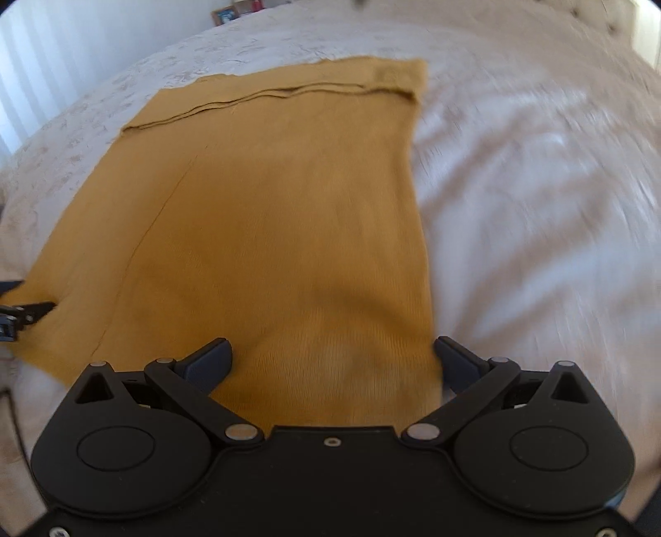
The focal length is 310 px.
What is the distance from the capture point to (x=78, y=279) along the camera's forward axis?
0.182m

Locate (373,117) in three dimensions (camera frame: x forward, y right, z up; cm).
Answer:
(25.3, 3.6, 13.9)

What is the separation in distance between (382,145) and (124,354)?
22.9cm

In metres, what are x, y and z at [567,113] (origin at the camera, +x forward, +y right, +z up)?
(0.257, 0.286, 0.193)

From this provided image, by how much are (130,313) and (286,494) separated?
6.52 inches

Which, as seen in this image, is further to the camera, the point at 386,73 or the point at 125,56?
the point at 125,56

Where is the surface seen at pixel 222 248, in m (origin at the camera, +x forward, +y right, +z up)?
(0.178, -0.068, 0.014)

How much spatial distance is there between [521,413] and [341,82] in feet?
1.195

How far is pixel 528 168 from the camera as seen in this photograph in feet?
0.640

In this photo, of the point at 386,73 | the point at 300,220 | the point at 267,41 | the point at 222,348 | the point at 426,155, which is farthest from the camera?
the point at 267,41

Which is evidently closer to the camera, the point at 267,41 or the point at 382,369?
the point at 382,369

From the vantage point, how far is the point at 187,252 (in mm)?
179

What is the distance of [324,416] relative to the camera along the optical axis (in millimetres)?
120

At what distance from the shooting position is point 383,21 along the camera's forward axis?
59.7cm

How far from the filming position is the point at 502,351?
12.6cm

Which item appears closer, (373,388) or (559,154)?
(373,388)

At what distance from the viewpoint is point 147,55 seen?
1097 mm

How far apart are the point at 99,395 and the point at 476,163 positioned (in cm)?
25.4

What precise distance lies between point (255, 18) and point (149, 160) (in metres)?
0.957

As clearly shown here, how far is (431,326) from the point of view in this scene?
0.454 ft

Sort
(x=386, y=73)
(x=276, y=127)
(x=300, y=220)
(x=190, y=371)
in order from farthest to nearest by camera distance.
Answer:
(x=386, y=73)
(x=276, y=127)
(x=300, y=220)
(x=190, y=371)

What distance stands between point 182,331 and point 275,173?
12.9 centimetres

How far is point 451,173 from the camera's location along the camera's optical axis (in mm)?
201
